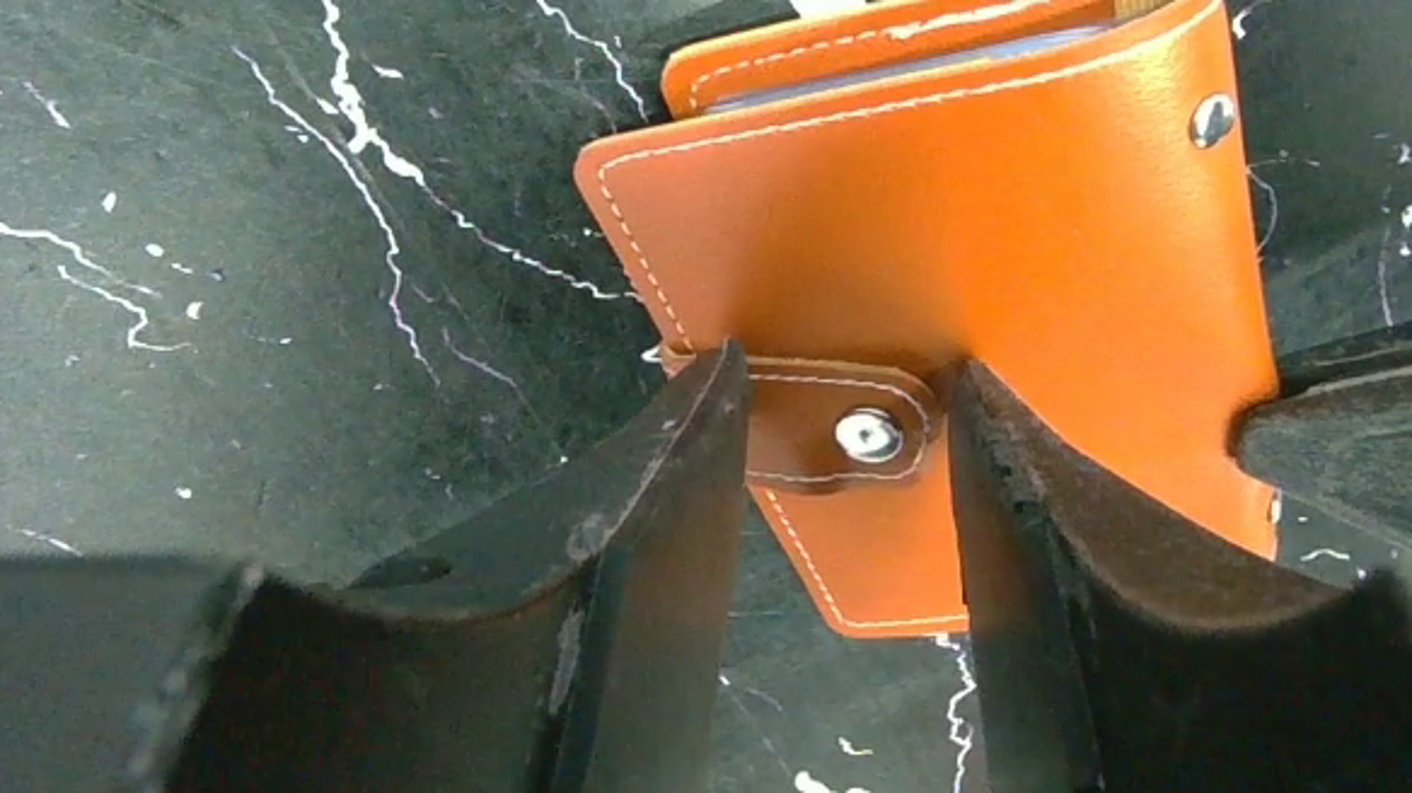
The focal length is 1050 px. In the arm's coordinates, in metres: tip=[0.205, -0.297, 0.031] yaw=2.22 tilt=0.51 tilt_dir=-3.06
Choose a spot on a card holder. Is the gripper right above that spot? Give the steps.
Card holder: pixel (936, 187)
Spot straight below the gripper: (840, 376)
Gap right in the image ≈ 0.008 m
Gap up in the image ≈ 0.033 m
Image right, in the arm's axes = (cos(yaw), sin(yaw)) = (cos(2.22), sin(2.22)) = (-0.605, 0.797)
Image up, in the arm's axes = (-sin(yaw), cos(yaw)) = (-0.797, -0.605)
Move = gap right · image right + gap up · image up = 0.008 · (-0.605, 0.797) + 0.033 · (-0.797, -0.605) = (-0.031, -0.014) m
Target = tip + move = (0.205, -0.297) + (-0.031, -0.014) = (0.174, -0.311) m
Length of the move = √((-0.031)² + (-0.014)²) = 0.034 m
Lined up (within 0.02 m)? 0.034 ≥ 0.02, so no
